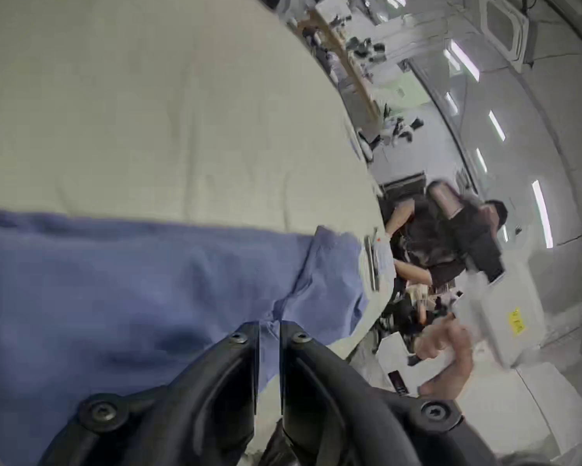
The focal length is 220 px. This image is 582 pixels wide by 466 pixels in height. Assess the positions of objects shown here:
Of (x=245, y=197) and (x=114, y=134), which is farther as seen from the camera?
(x=245, y=197)

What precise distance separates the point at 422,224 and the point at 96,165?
53.52 inches

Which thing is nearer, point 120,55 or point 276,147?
point 120,55

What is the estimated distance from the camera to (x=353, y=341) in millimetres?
407

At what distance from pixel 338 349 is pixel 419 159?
5826mm

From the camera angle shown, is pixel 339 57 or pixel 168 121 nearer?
pixel 168 121

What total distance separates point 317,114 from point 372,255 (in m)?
0.425

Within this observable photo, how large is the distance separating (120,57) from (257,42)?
36.3 cm

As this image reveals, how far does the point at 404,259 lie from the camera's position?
1.162 m

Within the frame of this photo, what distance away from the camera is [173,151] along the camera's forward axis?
0.147m

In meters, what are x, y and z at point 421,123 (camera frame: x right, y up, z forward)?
(2.492, 1.992, 3.402)

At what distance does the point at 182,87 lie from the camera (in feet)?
0.534

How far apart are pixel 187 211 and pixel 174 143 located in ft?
0.187

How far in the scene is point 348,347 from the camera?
0.374 m

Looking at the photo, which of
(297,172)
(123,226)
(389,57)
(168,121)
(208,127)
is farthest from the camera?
(389,57)

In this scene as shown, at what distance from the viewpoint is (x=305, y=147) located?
15.22 inches

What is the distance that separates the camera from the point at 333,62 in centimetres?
342.6

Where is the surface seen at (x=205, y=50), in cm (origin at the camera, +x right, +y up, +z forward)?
(-10.1, 23.0, 20.0)

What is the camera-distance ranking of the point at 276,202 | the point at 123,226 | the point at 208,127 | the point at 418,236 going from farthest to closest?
1. the point at 418,236
2. the point at 276,202
3. the point at 208,127
4. the point at 123,226

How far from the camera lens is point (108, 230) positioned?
3.71 inches

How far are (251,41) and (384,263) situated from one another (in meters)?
0.772

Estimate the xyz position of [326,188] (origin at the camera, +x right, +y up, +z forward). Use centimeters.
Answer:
(7.0, 8.6, 42.4)

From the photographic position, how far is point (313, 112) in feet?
1.678
